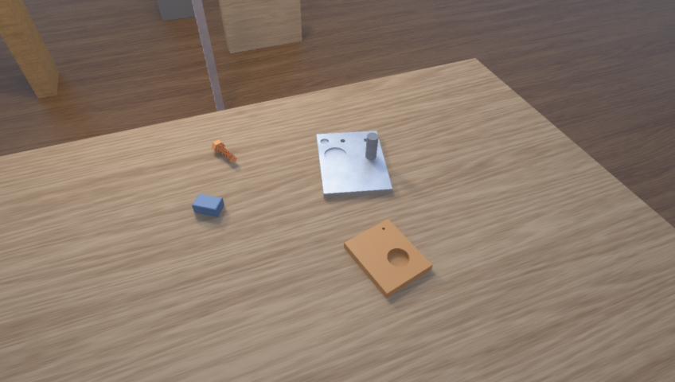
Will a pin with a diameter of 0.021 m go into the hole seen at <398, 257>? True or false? true
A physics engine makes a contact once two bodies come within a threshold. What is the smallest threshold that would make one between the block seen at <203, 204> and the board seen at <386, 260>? roughly 0.192 m
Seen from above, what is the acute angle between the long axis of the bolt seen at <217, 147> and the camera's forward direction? roughly 45 deg
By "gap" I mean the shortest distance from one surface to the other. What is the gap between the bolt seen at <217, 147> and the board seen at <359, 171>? roughly 0.136 m
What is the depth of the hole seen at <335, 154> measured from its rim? roughly 0.004 m
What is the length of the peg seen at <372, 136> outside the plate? roughly 0.043 m
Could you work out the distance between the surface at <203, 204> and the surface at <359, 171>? roughly 0.245 m
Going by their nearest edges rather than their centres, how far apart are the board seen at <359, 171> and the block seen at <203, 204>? roughly 0.151 m
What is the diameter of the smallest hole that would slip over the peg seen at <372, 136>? roughly 0.019 m
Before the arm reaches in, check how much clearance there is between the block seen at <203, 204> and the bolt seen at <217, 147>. roughly 0.085 m
